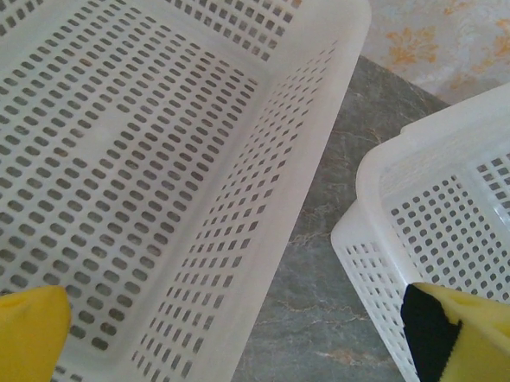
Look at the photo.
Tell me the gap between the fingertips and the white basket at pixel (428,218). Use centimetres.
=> 29.8 cm
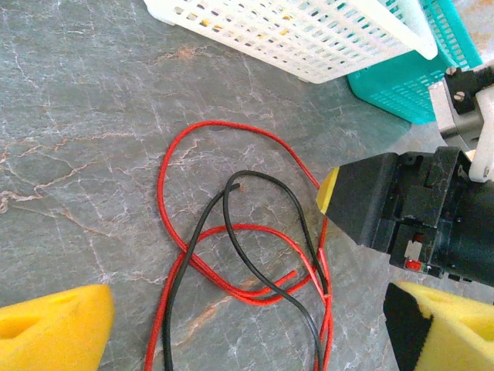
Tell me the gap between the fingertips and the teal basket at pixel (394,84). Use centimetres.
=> 33.5 cm
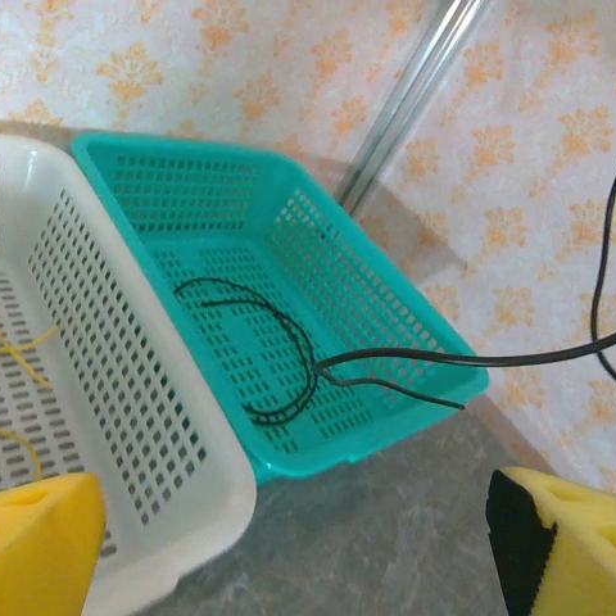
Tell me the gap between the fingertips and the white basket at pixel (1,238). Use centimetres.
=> 41.2 cm
